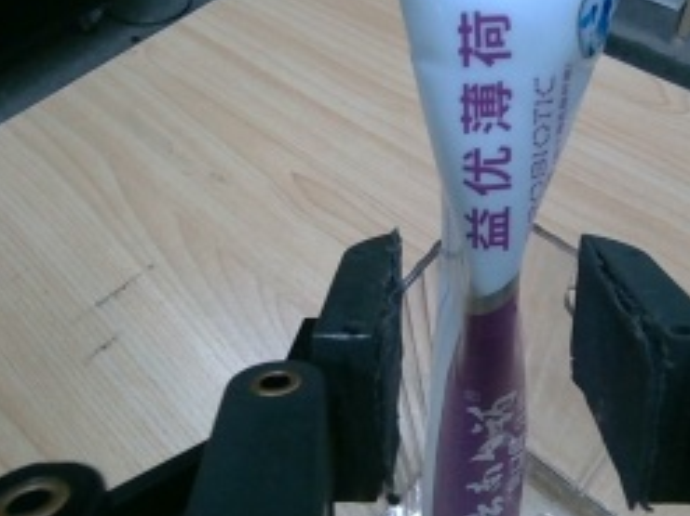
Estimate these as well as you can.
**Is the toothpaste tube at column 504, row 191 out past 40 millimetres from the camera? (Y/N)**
Y

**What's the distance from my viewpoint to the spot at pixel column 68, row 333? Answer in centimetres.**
28.3 centimetres

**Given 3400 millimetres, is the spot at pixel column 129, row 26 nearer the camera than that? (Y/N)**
Y

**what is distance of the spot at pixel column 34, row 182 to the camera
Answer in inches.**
13.3 inches

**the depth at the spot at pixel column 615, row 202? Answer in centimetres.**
27.9 centimetres

